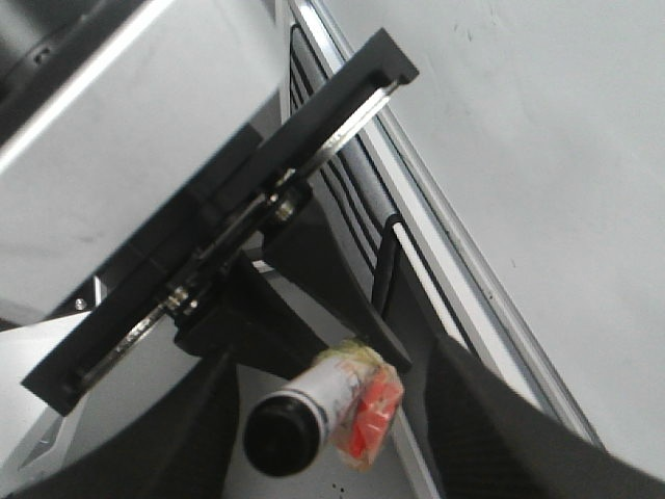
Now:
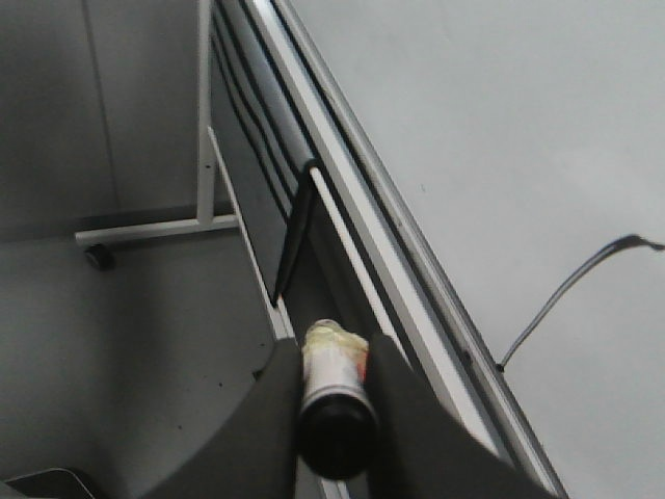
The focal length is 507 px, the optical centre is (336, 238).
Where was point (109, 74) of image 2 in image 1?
hidden
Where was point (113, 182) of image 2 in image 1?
hidden
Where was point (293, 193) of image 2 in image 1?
[377, 246]
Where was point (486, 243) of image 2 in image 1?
[591, 333]
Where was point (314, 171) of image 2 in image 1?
[396, 226]
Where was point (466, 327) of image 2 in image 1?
[575, 418]
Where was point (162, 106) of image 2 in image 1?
hidden
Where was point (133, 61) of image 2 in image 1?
hidden
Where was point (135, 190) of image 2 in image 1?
hidden
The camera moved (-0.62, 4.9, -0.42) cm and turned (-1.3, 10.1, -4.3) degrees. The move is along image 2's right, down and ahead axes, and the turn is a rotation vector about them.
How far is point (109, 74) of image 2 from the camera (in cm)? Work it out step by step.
Match in image 1: hidden, so can't triangulate
Depth ≈ 87.8 cm
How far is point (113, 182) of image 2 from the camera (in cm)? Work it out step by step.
Match in image 1: hidden, so can't triangulate
Depth ≈ 108.3 cm
